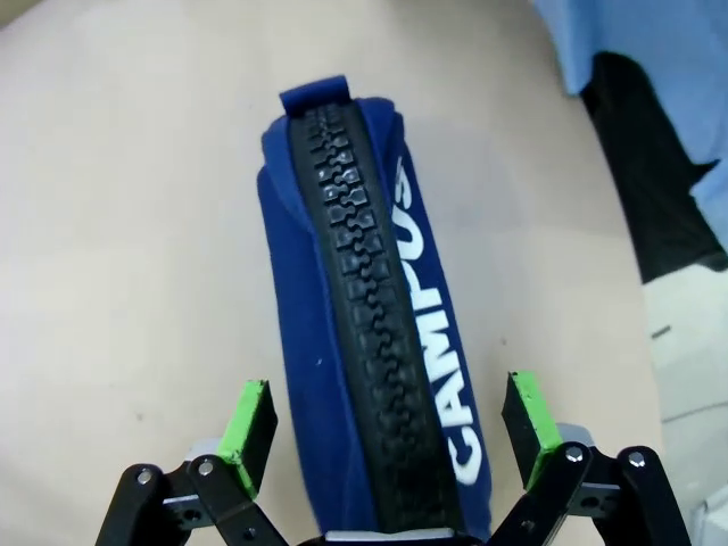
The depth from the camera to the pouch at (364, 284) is 122 mm.
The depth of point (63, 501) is 203 mm.
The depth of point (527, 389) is 118 mm.
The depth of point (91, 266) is 223 mm.
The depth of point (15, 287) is 224 mm.
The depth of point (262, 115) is 230 mm.
